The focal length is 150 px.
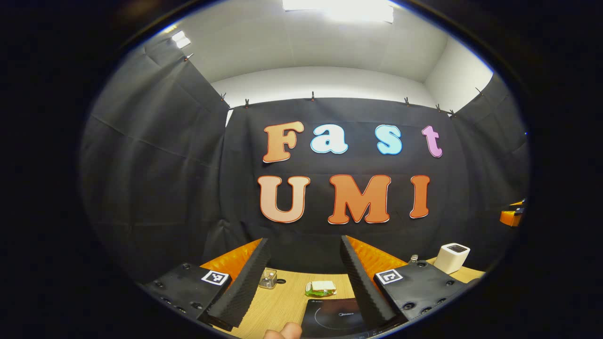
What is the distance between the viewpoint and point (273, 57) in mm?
1524

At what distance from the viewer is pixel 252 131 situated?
1023 millimetres

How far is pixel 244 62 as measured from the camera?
1544 millimetres

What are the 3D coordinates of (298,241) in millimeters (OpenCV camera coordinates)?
(-15, 446, 753)

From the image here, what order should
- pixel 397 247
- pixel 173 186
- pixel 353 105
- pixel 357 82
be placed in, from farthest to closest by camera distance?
pixel 357 82, pixel 353 105, pixel 397 247, pixel 173 186

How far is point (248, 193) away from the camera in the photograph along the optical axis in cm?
90.4

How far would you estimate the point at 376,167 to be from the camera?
30.79 inches

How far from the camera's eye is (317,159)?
865 millimetres

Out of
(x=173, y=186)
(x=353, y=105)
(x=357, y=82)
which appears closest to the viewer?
(x=173, y=186)

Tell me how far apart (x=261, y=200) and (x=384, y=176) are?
0.725 m

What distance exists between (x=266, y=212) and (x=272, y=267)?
0.412 meters

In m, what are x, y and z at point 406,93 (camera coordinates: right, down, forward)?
(1.375, -1.150, 1.363)

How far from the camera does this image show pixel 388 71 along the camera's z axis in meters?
1.549

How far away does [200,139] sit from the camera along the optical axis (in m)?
0.746

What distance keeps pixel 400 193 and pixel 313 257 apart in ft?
2.086

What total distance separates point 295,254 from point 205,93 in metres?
1.318

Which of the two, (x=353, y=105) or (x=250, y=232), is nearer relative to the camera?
(x=250, y=232)

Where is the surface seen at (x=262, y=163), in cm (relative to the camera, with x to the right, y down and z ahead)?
(-24.9, -5.0, 92.8)

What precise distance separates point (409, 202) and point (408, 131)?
1.777ft

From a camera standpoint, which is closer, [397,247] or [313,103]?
[397,247]

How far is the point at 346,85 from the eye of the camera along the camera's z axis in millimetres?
1452

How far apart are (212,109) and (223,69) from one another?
63.02 inches

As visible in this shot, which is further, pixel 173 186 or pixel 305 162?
pixel 305 162
